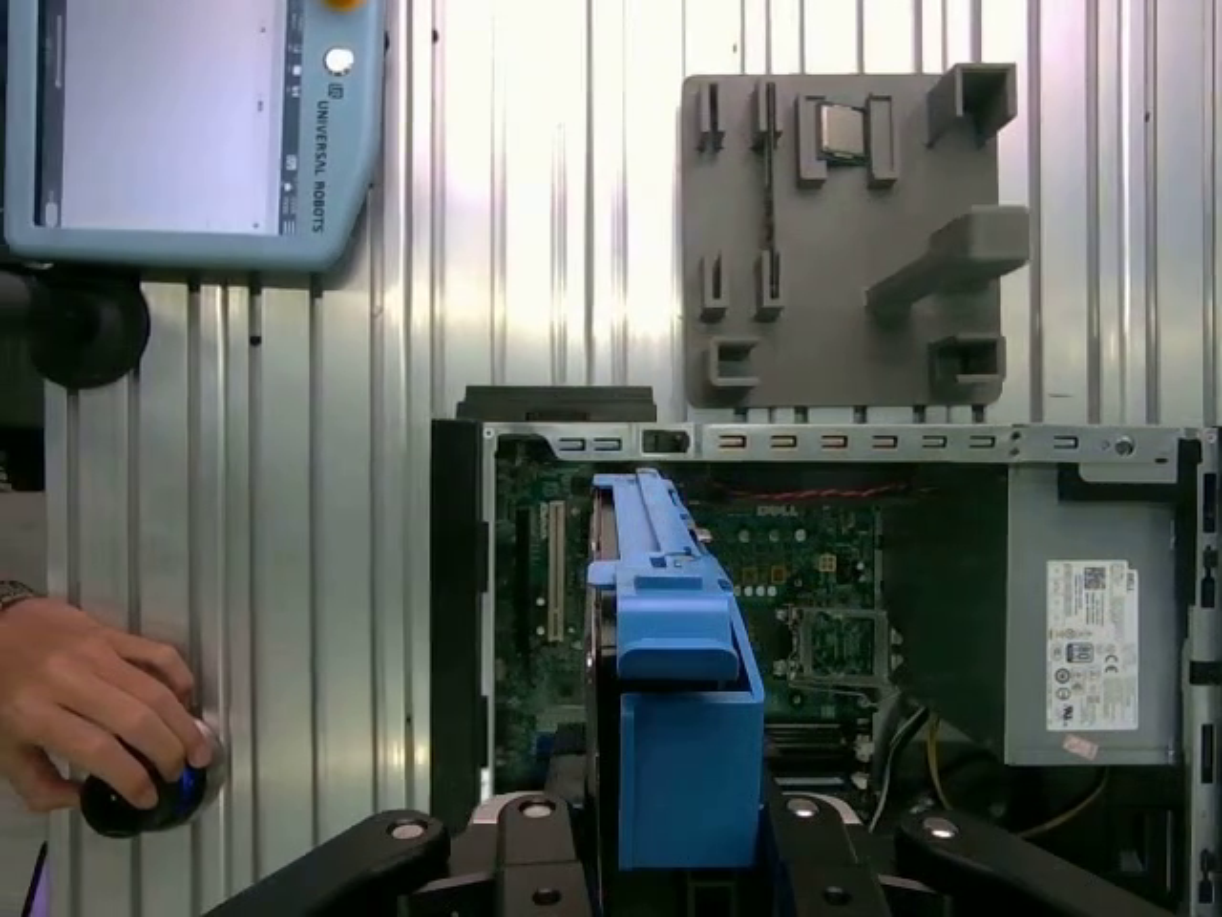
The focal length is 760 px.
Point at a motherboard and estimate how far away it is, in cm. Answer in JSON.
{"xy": [795, 553], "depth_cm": 48.1}
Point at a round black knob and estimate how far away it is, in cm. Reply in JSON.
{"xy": [111, 816], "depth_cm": 44.3}
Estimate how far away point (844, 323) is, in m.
0.49
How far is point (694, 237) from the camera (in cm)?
49.4
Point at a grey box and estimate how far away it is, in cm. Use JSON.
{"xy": [969, 553], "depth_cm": 37.8}
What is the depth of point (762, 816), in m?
0.11
